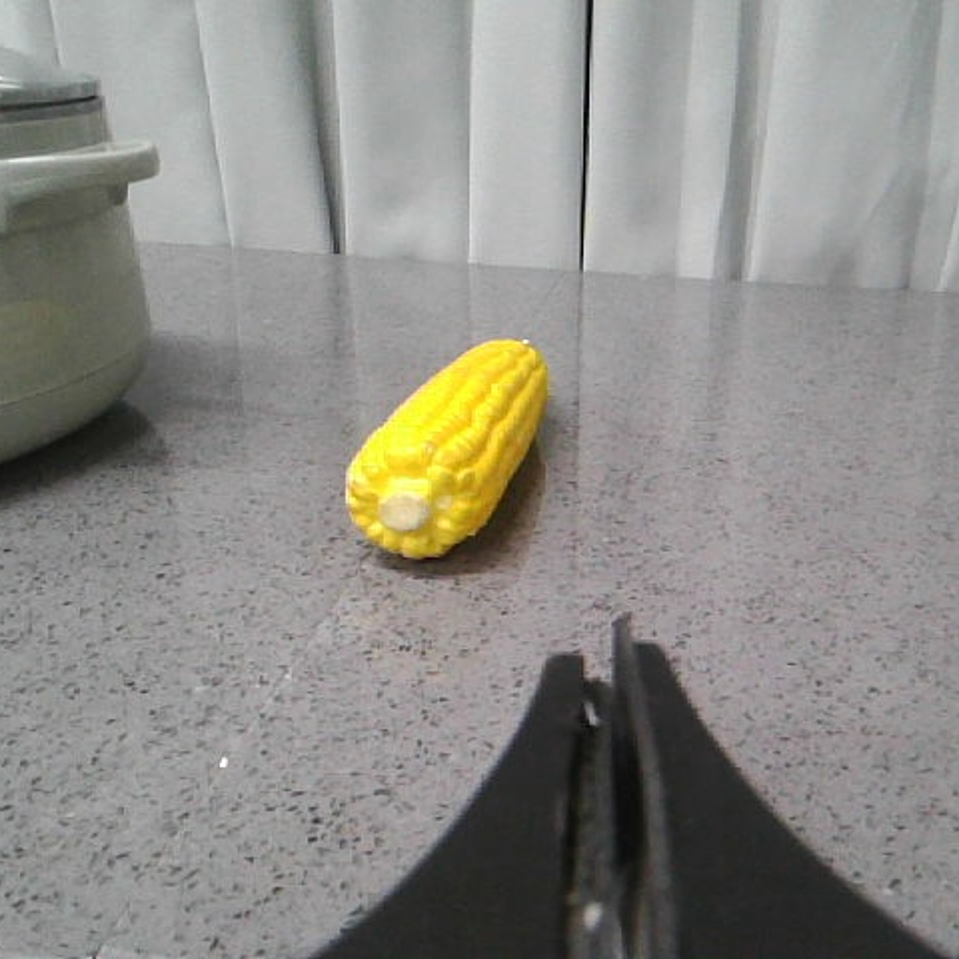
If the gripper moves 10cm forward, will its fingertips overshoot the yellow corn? no
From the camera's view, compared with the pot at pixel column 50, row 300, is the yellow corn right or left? right
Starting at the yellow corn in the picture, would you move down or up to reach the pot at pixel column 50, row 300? up
